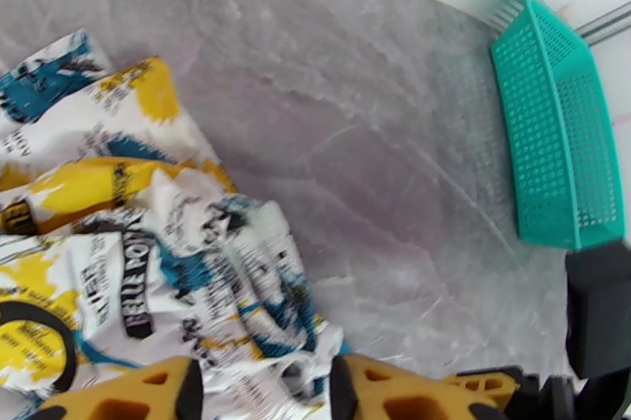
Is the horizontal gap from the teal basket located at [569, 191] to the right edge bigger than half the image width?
no
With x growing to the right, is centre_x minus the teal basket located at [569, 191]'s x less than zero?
yes
